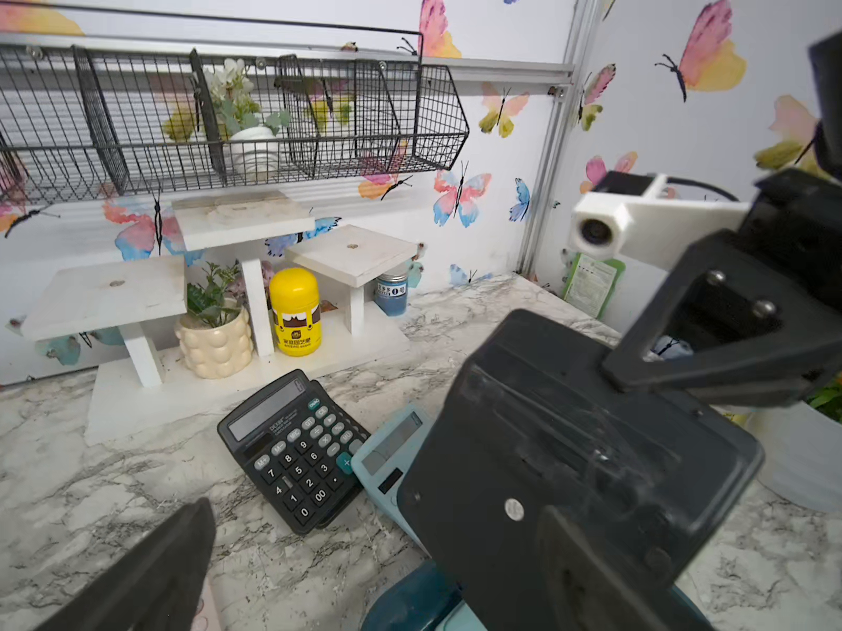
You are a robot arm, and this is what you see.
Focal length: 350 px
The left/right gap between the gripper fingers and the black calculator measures 94 mm to the left.
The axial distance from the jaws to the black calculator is 240 mm.
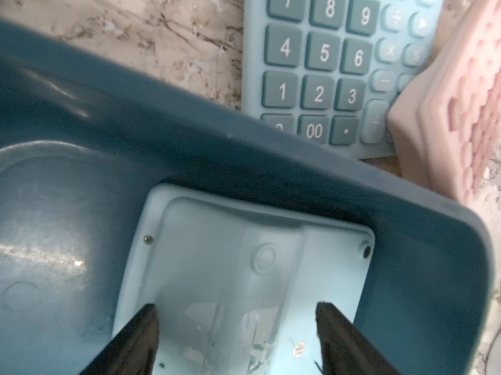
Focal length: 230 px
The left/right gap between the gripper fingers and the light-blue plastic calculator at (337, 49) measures 49 mm to the right.
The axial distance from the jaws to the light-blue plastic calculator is 63 mm.
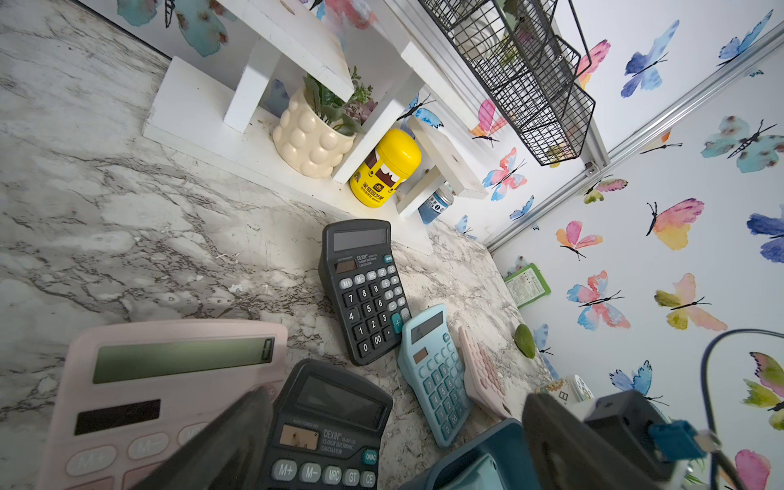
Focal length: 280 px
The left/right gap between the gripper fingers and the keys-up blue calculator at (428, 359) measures 44 mm to the right.
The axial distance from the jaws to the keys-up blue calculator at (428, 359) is 200 mm.
